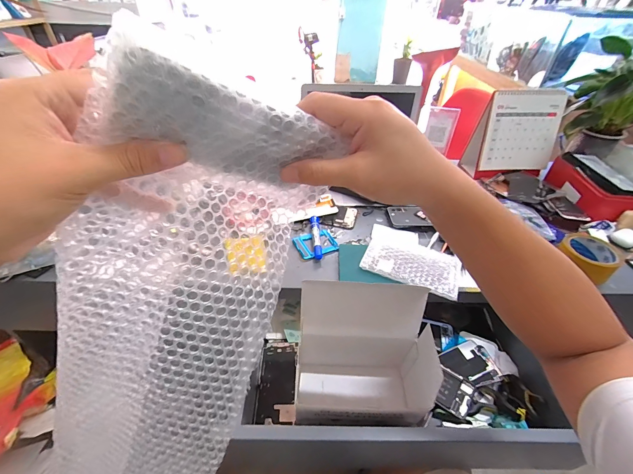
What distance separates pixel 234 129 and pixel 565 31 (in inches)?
108.80

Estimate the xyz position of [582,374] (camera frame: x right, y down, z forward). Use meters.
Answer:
(0.256, 0.132, 0.288)

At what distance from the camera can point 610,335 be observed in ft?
0.908

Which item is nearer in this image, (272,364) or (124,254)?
(124,254)

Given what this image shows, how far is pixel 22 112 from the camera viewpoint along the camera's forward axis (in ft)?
0.543

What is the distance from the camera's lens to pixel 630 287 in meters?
0.564

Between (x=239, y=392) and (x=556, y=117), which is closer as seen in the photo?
(x=239, y=392)

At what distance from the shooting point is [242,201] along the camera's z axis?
0.942ft

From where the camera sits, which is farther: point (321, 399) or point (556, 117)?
point (556, 117)

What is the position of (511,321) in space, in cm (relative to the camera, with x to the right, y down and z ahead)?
(21.0, 9.1, 32.2)

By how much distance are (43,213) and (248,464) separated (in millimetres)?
995

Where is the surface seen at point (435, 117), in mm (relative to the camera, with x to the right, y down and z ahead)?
(316, -317, 790)

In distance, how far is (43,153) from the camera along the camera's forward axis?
0.166m

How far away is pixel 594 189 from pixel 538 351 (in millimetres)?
611

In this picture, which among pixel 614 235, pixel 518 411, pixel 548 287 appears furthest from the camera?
pixel 614 235

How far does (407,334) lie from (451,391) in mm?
162

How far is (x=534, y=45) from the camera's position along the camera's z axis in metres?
2.136

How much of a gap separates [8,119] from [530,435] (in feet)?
2.134

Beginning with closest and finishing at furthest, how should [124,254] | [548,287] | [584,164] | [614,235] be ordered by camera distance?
[124,254] → [548,287] → [614,235] → [584,164]

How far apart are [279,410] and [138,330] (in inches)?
14.64

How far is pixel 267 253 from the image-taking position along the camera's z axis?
0.301 metres

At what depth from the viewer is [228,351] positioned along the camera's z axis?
0.936 feet

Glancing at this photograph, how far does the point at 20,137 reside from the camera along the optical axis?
0.531 ft
